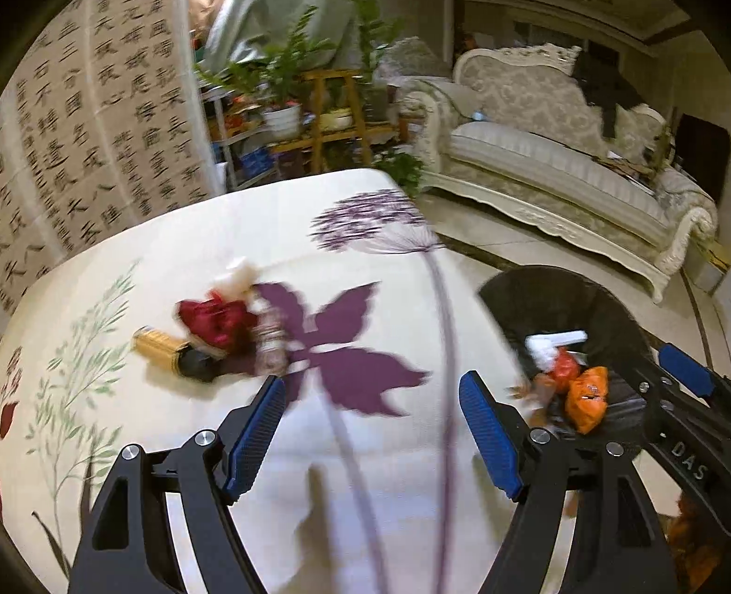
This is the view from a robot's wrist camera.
3D distance between the flower-print tablecloth at pixel column 180, row 234 and the bin at pixel column 555, row 295 ... 49.9 cm
3D distance between the crumpled red wrapper at pixel column 214, row 319 and the surface at column 351, row 416 ... 9.8 cm
3D distance between the patterned wrapper at pixel column 272, row 343 and the white paper wad at pixel column 238, row 273 ... 7.2 cm
3D distance between the surface at column 166, row 133 and the surface at column 575, row 306 ... 112.8 cm
3D distance between the surface at column 205, row 168 and the surface at column 145, row 416 ... 96.7 cm
